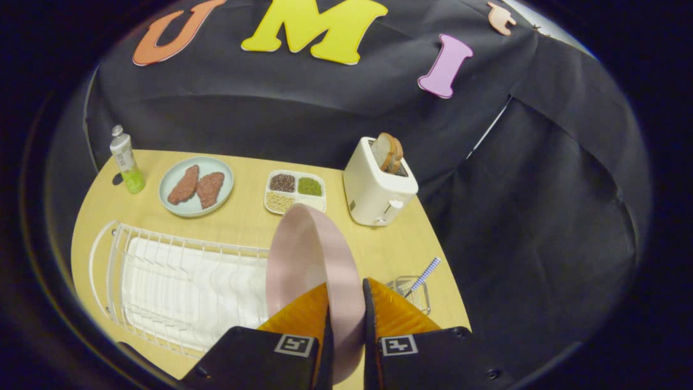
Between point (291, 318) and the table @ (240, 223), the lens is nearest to point (291, 318).
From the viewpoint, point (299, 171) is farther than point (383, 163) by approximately 137mm.
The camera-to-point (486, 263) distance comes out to 673mm.
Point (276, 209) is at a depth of 470mm.
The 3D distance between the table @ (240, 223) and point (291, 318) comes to 383mm.
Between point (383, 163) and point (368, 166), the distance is 40mm.
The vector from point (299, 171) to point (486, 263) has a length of 853mm.
